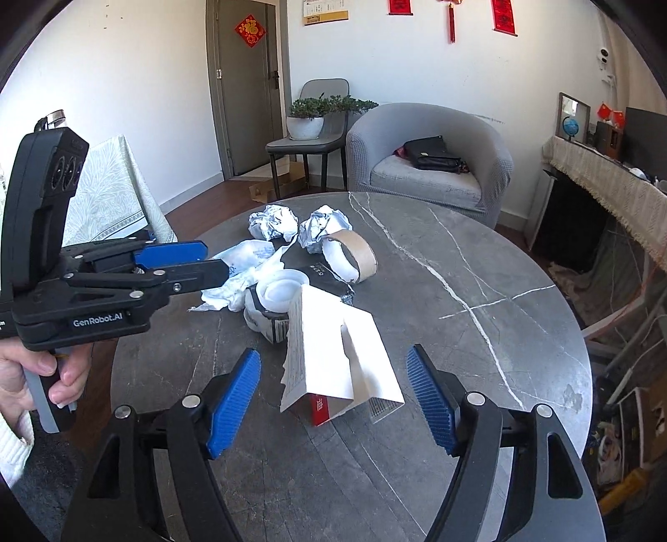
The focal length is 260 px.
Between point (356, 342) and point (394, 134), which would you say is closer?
point (356, 342)

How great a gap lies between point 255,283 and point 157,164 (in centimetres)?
212.2

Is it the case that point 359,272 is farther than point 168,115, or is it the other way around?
point 168,115

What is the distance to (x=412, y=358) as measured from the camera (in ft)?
0.35

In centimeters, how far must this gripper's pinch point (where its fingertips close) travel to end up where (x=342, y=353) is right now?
1.0

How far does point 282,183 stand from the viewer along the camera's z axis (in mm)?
1820

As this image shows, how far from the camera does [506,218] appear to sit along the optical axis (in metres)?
1.36

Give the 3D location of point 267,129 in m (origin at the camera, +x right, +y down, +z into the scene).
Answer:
(-0.714, -1.662, 2.374)

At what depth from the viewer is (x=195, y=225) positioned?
1507 millimetres

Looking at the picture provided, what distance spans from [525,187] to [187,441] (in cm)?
178.4

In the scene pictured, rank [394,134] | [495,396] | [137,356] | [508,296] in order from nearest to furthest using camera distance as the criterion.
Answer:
[495,396] < [137,356] < [508,296] < [394,134]

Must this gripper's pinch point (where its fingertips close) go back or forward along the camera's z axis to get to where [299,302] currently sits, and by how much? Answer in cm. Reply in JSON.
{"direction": "forward", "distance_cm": 2.7}

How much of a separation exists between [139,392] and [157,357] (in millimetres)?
36

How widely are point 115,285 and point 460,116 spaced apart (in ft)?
5.06

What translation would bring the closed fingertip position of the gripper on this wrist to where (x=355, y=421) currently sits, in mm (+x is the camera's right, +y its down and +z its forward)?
(13, 50, 12)

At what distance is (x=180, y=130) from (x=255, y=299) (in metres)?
2.26

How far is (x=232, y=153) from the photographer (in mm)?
2155

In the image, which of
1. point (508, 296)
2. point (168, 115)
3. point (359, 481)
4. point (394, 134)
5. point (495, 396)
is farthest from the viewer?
point (168, 115)

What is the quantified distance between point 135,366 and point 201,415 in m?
0.17

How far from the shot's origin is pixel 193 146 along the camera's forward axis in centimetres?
177.1

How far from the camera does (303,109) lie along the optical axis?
111.4 centimetres

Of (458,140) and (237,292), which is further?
(458,140)

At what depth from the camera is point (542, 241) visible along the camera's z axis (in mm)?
1081

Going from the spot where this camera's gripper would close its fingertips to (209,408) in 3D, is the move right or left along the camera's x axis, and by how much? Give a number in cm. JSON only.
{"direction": "left", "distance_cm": 4.2}

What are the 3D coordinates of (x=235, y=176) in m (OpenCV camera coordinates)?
(-0.977, -1.059, 2.292)

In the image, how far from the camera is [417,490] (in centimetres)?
10.3

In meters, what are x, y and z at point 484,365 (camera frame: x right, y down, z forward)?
(0.115, 0.064, 0.162)
